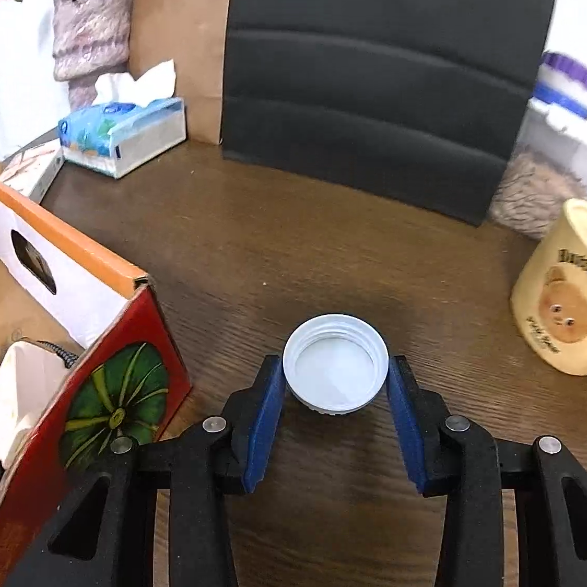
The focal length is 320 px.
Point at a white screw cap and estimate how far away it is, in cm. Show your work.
Location: (335, 361)
Endpoints: (329, 313), (343, 414)
Size in pixels = √((343 − 329)² + (414 − 313)²) = 102 px
Actual size ≈ 3.8 cm
Distance from the camera = focal length × actual size / size in pixels = 320 × 3.8 / 102 = 11.9 cm
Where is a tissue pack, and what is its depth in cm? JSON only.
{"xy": [120, 133], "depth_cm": 22.0}
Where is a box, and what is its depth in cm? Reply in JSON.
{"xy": [95, 394], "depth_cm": 6.7}
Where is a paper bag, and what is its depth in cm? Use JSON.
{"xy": [178, 28], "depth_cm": 23.8}
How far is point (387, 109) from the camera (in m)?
0.218
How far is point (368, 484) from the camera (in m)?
0.112
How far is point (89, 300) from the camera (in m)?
0.097
